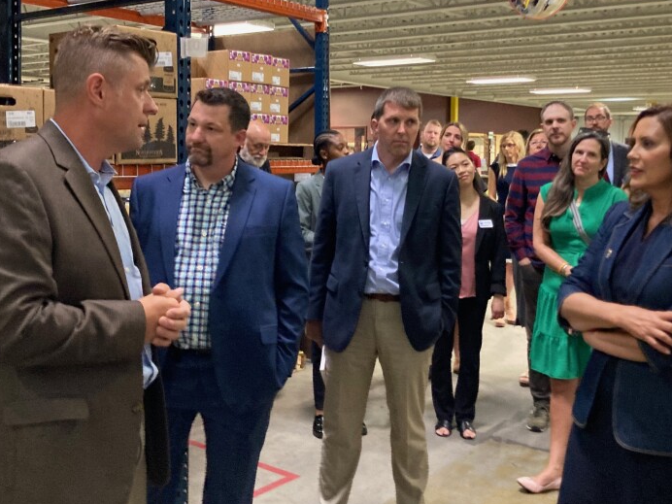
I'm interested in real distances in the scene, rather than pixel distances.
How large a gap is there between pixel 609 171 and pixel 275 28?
31.5 ft

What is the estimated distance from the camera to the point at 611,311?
2.13 metres

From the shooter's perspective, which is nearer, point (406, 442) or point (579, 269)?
point (579, 269)

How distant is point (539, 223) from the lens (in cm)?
397

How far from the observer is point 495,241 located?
487 cm

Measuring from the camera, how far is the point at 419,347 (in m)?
3.19

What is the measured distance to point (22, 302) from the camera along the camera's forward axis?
1440 millimetres

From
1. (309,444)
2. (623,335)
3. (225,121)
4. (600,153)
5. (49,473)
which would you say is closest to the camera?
(49,473)

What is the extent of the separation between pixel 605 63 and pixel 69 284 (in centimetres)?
1831

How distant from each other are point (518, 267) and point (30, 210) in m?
4.06

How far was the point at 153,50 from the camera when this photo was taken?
1776 millimetres

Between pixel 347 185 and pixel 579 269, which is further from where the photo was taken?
pixel 347 185

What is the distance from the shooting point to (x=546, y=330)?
385 cm

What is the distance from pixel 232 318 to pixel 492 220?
273cm

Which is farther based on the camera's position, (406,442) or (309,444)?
(309,444)

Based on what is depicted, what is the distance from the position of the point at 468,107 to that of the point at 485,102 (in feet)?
3.80

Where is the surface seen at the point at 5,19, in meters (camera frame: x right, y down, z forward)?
(-1.61, -1.13, 3.87)

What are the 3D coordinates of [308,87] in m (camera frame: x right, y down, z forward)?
(-0.19, -1.14, 5.45)

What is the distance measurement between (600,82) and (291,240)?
2112 cm

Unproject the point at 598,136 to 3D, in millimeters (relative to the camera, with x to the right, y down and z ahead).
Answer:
(1279, -563, 3789)

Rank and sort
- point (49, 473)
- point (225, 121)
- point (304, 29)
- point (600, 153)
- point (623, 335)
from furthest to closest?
point (304, 29), point (600, 153), point (225, 121), point (623, 335), point (49, 473)

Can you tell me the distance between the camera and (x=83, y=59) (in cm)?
162

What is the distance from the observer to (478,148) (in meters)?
24.3
